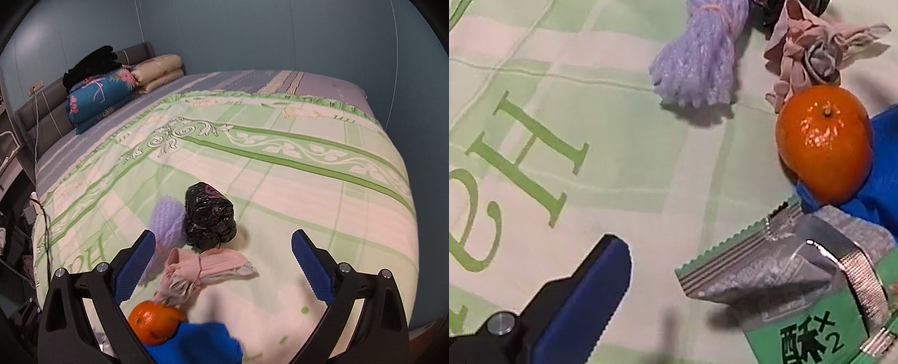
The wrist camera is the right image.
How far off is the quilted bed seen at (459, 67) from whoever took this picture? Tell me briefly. Along the camera's viewing axis, the quilted bed seen at (459, 67) is 0.27 metres out.
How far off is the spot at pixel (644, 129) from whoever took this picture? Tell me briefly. Along the camera's viewing axis, the spot at pixel (644, 129) is 0.23 metres out.
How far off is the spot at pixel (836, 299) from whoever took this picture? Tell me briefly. Along the camera's viewing axis, the spot at pixel (836, 299) is 0.12 metres out.
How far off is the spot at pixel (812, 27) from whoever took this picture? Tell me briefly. Along the camera's viewing axis, the spot at pixel (812, 27) is 0.22 metres out.
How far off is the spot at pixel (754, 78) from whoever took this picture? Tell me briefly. Along the camera's viewing axis, the spot at pixel (754, 78) is 0.25 metres out.
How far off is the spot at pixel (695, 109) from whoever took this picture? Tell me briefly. Along the camera's viewing axis, the spot at pixel (695, 109) is 0.23 metres out.
